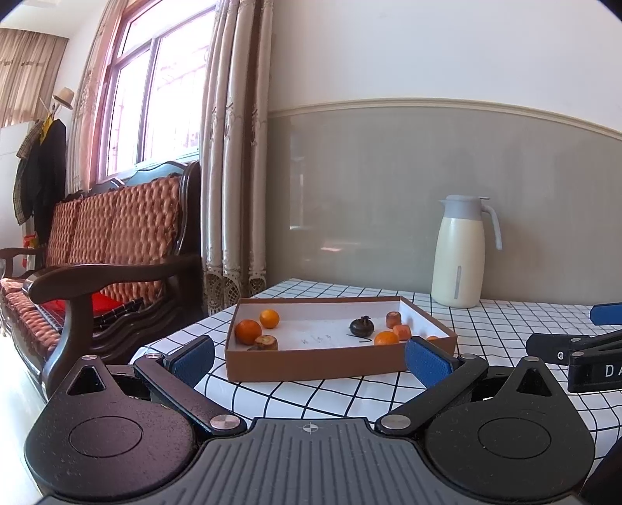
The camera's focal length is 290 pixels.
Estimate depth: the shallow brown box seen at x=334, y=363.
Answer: roughly 36.4 cm
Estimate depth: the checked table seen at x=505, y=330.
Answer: roughly 49.7 cm
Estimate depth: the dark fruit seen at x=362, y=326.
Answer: roughly 49.0 cm
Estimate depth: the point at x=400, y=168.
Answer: roughly 77.5 cm
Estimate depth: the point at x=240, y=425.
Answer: roughly 6.0 cm
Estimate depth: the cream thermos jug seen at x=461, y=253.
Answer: roughly 62.3 cm
